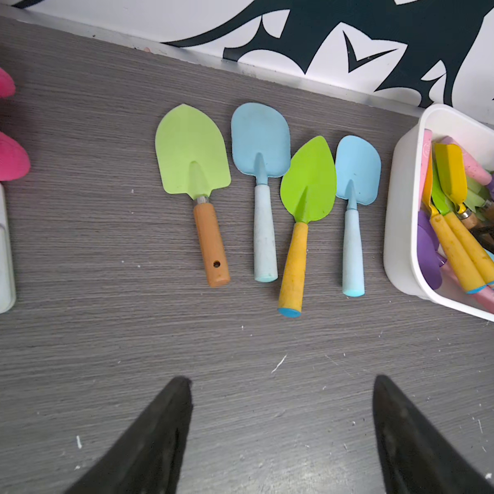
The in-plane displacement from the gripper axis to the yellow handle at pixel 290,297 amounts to 0.6 inches right and 3.6 inches down.
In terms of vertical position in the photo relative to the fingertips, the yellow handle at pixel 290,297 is further up.
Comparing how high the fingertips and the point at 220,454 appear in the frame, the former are higher.
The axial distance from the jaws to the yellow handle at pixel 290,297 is 6.5 inches.
